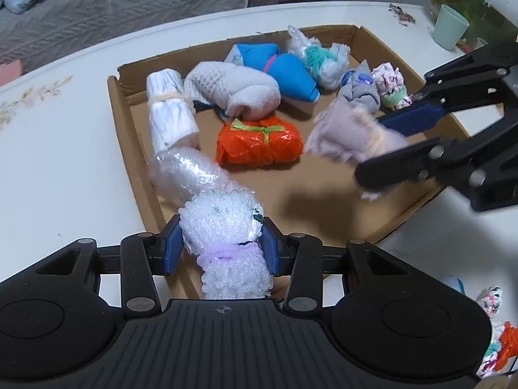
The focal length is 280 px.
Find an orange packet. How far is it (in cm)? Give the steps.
Pixel: (259, 145)
Edge pixels: (216, 147), (301, 137)
Size in pixels = √((301 − 216)² + (147 − 137)²) = 86 px
Actual size ≈ 6.4 cm
Distance from the camera = focal length × actual size ÷ size in pixels = 280 × 6.4 ÷ 86 = 20.8 cm
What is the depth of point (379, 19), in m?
0.391
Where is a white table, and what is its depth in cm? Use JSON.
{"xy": [40, 150], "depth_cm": 22.7}
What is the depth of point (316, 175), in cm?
22.1
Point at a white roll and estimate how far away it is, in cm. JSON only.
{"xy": [171, 111], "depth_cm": 19.8}
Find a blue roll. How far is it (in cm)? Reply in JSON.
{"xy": [283, 73], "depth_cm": 22.4}
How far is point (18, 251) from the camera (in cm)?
17.9
